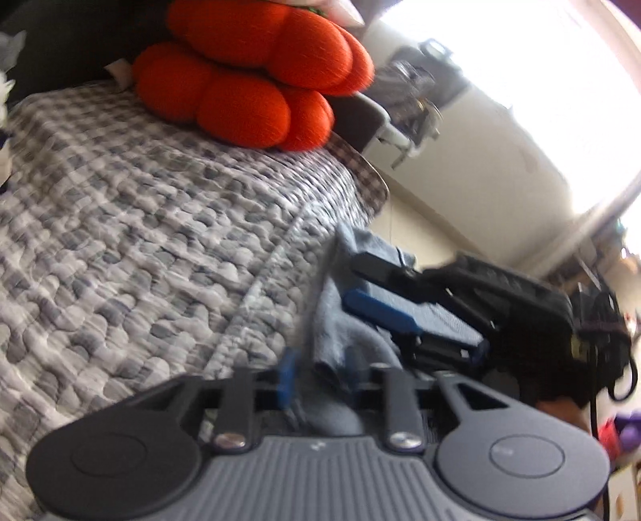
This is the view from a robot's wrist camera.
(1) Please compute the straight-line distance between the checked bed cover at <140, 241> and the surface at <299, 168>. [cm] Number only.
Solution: 29.2
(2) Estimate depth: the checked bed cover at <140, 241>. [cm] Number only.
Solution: 19.1
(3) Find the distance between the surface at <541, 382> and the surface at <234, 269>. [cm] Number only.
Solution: 22.5
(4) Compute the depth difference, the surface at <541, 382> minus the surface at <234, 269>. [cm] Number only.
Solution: -8.2
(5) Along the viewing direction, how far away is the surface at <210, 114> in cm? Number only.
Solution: 31.5
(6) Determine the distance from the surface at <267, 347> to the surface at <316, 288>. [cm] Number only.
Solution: 6.9
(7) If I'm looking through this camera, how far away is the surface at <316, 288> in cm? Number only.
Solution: 22.5
